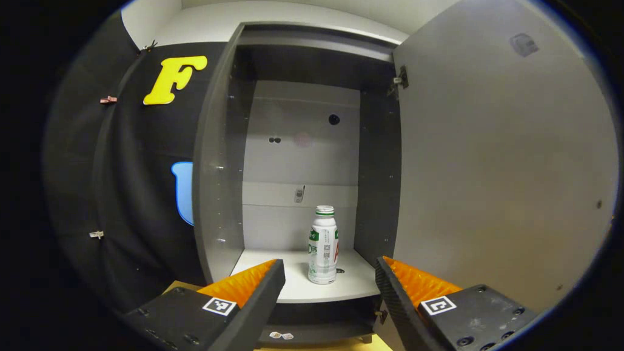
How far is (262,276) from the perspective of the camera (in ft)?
0.391

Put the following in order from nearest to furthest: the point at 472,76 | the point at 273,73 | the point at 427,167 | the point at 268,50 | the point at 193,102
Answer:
the point at 472,76
the point at 427,167
the point at 268,50
the point at 273,73
the point at 193,102

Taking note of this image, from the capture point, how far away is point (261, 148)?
0.581 meters

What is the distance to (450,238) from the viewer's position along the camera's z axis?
207mm

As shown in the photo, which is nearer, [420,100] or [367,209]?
[420,100]

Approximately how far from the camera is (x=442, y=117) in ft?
0.761

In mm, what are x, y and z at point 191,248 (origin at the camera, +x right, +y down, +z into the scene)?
(-504, 343, 642)

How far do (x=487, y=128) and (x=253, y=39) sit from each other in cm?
46.2

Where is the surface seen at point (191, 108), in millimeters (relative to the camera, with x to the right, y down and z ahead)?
(-513, -308, 659)

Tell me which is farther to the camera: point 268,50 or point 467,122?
point 268,50

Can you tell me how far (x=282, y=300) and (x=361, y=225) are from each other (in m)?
0.345

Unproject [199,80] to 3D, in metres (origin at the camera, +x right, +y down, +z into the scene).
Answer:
(-0.518, -0.473, 0.667)

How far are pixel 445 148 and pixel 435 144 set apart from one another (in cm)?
2.4

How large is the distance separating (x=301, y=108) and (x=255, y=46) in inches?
11.50

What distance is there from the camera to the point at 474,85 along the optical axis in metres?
0.159

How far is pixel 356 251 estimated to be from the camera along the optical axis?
0.569 metres

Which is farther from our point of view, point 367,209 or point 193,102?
point 193,102

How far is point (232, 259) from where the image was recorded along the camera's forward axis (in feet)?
1.352

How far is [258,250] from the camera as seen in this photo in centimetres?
56.5

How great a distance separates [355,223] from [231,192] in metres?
0.394

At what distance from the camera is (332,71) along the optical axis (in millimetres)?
466

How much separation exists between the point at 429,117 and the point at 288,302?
452 mm

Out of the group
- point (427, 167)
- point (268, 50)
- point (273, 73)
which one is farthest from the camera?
point (273, 73)
